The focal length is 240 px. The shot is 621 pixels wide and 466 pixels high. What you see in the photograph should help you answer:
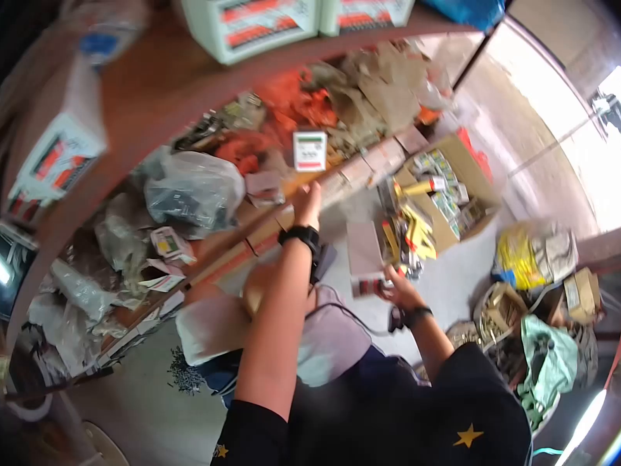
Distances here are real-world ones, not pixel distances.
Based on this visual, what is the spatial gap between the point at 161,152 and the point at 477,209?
1.12m

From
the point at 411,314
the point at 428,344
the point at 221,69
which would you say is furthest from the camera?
the point at 411,314

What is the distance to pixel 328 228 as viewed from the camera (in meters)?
0.85

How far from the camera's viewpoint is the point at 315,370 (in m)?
0.33

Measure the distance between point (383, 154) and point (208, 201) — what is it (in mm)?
608

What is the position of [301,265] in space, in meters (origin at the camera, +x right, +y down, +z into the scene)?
(-0.012, 0.046, 0.330)

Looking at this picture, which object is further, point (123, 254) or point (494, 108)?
point (494, 108)

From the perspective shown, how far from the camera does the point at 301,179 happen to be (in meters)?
0.58

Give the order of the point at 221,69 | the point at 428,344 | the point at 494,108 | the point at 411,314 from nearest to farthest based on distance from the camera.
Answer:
the point at 221,69
the point at 428,344
the point at 411,314
the point at 494,108

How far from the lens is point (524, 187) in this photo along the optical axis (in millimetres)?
931

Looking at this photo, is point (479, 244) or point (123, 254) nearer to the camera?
point (123, 254)

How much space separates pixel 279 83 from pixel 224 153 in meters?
0.21

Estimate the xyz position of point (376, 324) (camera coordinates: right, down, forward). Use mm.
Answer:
(241, 332, 803)

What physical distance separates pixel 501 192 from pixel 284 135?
1067mm

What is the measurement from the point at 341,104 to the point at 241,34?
1.420ft

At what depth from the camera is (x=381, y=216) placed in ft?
2.92

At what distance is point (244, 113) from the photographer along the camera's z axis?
49.9 cm

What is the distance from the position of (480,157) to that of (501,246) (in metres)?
0.43

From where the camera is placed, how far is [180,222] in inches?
18.77

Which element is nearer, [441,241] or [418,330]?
[418,330]

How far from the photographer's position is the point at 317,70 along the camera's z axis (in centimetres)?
52.1

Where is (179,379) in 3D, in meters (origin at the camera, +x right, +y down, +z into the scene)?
(-0.487, 0.543, 0.665)

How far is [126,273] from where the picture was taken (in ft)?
1.45
